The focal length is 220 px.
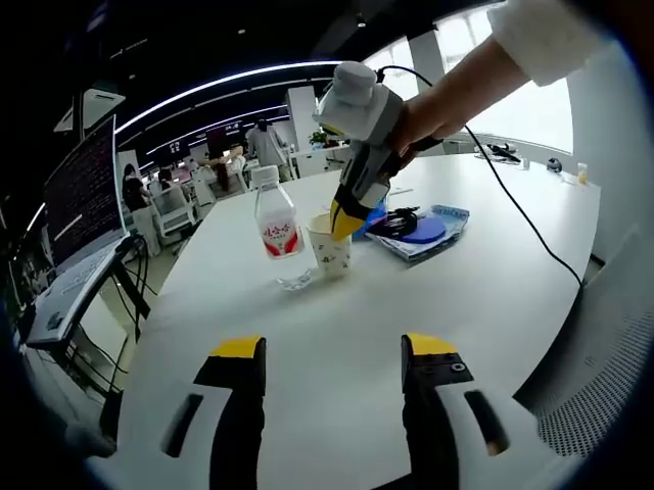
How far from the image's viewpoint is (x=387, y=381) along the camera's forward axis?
0.167m

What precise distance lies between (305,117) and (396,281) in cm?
602.2

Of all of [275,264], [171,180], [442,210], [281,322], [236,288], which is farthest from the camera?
[171,180]

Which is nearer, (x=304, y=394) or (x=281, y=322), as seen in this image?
(x=304, y=394)

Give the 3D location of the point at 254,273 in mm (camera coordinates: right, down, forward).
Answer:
(-142, 53, 369)

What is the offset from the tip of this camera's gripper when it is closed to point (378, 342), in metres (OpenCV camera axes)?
(0.051, 0.055, 0.086)

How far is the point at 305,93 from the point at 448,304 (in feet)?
20.921

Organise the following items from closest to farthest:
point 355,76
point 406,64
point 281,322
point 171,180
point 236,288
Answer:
point 355,76 → point 281,322 → point 236,288 → point 171,180 → point 406,64

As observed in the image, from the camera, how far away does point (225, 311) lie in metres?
0.285

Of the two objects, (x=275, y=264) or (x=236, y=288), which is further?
(x=236, y=288)

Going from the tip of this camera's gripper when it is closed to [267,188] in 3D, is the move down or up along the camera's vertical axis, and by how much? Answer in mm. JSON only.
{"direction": "up", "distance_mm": 119}

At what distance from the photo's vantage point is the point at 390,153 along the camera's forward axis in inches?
7.51

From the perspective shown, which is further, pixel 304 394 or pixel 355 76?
pixel 304 394

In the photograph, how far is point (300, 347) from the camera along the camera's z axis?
0.719ft

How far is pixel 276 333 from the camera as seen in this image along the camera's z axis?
0.242 m

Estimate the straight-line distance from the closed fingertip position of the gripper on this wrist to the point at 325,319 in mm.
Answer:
137

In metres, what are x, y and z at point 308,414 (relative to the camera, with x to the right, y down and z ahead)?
(-0.023, 0.153, 0.147)

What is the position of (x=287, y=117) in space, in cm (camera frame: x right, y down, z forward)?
(-128.6, -352.1, 523.3)

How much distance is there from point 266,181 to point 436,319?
0.262 metres

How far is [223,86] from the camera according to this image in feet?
10.885

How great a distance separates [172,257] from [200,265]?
2740 millimetres

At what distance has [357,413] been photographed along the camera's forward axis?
0.143 meters

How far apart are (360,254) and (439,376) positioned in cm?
30.3

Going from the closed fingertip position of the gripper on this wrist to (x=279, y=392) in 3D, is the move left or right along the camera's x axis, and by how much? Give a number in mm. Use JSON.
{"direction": "left", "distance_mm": 50}

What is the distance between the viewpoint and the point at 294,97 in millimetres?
4854

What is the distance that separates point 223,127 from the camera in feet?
8.497

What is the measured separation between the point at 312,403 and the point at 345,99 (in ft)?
0.891
